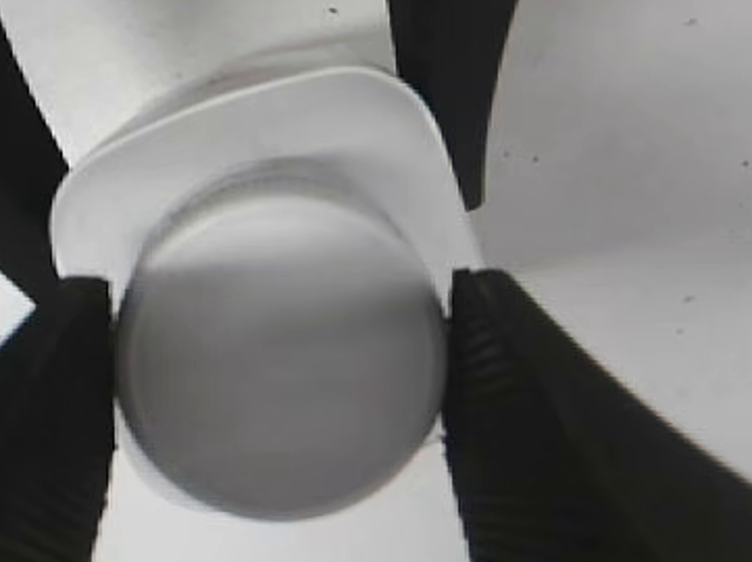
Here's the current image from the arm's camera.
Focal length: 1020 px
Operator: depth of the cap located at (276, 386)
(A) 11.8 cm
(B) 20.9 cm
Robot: A
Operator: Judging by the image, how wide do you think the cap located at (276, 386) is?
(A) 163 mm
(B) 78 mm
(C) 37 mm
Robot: C
